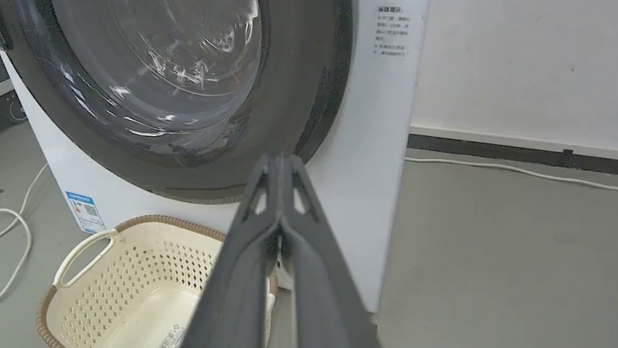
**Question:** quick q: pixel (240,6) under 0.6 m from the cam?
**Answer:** Yep.

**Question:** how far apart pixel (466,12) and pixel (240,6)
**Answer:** 0.588 m.

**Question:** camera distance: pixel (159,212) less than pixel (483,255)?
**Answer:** Yep.

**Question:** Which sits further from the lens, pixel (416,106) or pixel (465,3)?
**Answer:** Pixel (416,106).

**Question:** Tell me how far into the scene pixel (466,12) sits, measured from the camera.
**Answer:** 0.780 m.

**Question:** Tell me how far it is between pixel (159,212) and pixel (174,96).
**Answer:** 0.215 m.

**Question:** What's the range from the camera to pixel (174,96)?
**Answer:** 0.492 m.

